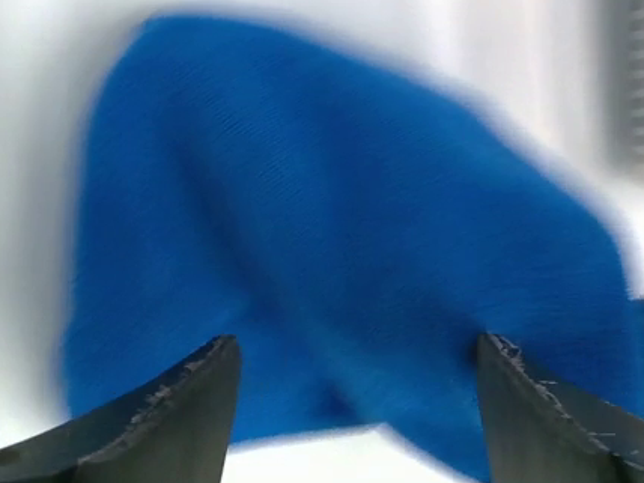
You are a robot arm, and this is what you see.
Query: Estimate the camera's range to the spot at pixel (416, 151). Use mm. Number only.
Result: 149
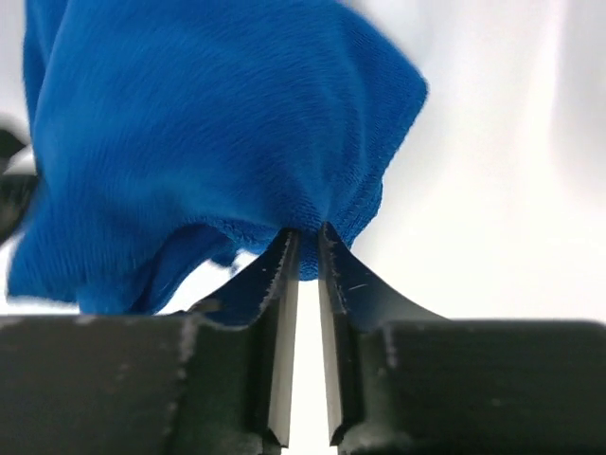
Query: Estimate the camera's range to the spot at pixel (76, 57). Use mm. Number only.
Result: 139
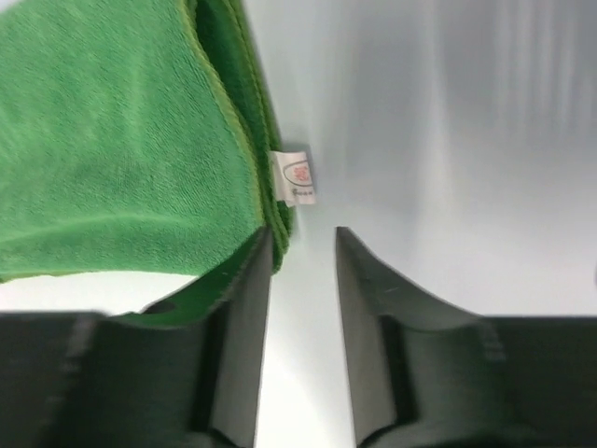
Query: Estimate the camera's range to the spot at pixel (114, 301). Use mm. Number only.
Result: 264
